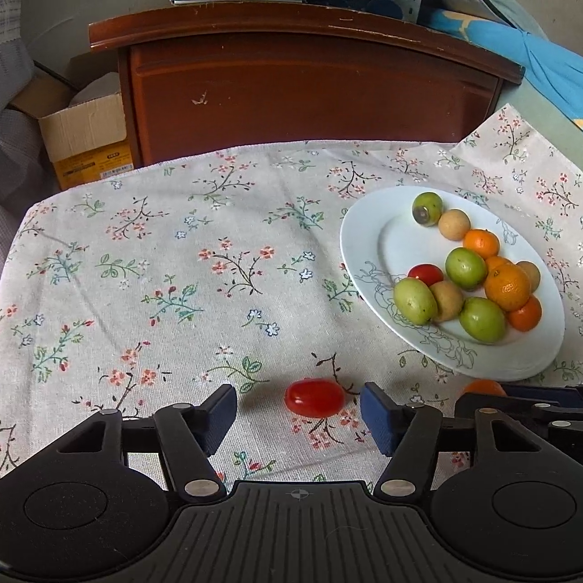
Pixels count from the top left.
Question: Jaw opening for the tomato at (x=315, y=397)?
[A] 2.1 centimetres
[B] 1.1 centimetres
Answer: [A] 2.1 centimetres

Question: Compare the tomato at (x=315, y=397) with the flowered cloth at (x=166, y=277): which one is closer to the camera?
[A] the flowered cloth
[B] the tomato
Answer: [B] the tomato

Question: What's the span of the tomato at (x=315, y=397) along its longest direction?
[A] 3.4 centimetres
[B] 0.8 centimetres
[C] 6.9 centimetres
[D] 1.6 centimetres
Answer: [A] 3.4 centimetres

